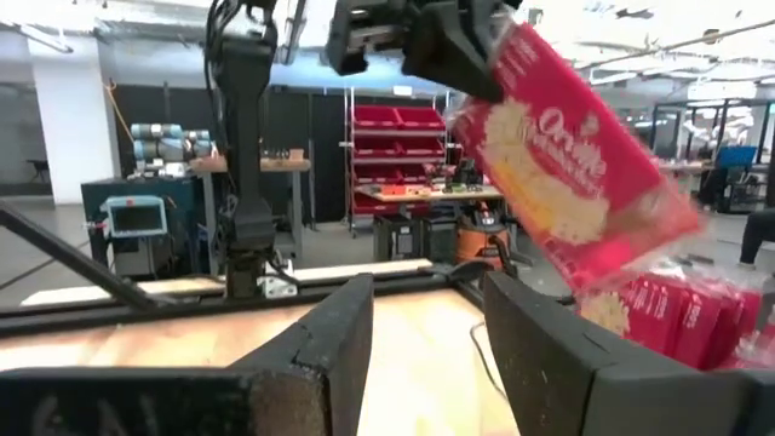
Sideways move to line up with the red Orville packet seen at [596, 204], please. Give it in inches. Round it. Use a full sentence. Lining my fingers up with the red Orville packet seen at [596, 204] takes a sideways move of 5 in to the right.
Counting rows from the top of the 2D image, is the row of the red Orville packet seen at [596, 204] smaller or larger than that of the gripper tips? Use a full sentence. The row number is smaller for the red Orville packet seen at [596, 204].
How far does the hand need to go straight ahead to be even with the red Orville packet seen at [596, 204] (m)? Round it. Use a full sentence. Along where the gripper points, the separation between its tips and the red Orville packet seen at [596, 204] is 0.13 m.
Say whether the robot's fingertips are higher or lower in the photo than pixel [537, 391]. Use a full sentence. The robot's fingertips are higher in the photo.
